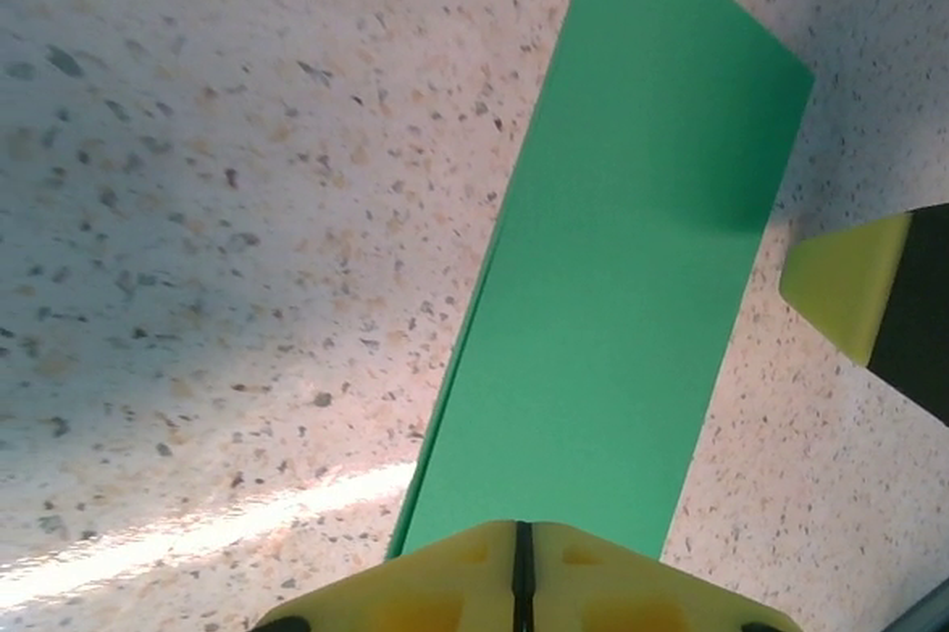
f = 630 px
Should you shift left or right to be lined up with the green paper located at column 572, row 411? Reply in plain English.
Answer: Right, judging by the image.
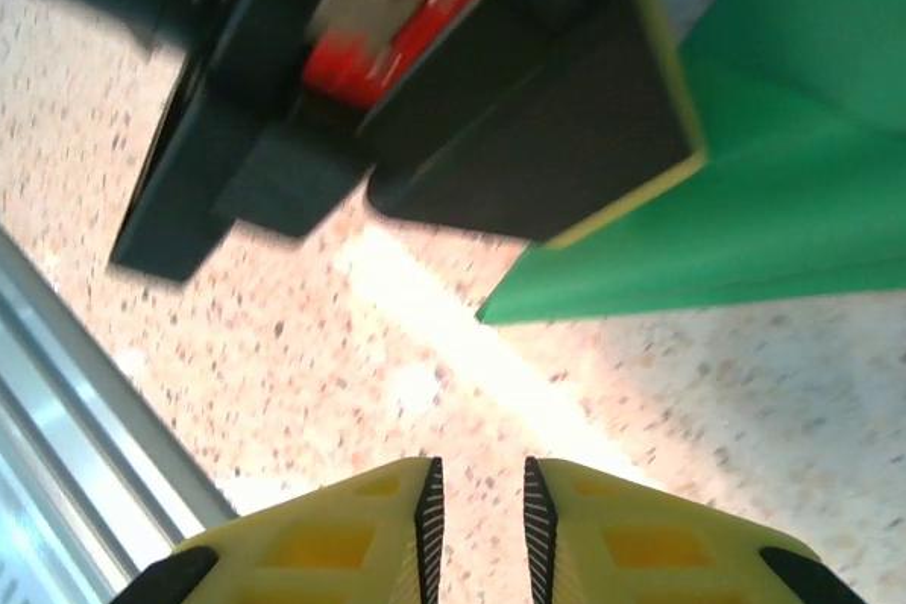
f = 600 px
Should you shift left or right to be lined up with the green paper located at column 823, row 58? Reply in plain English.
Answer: Right, judging by the image.
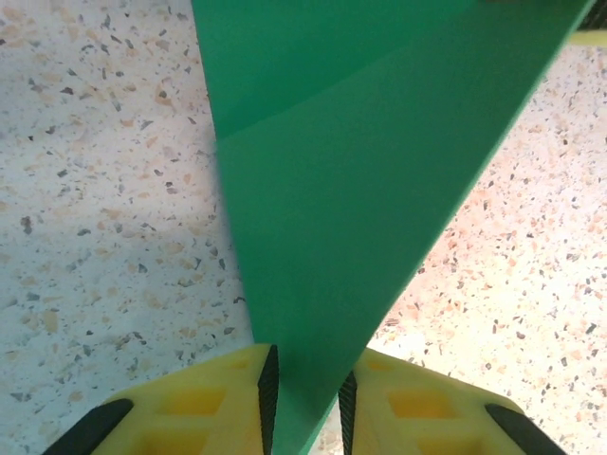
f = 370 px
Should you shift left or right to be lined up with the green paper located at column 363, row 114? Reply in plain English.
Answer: Right, judging by the image.
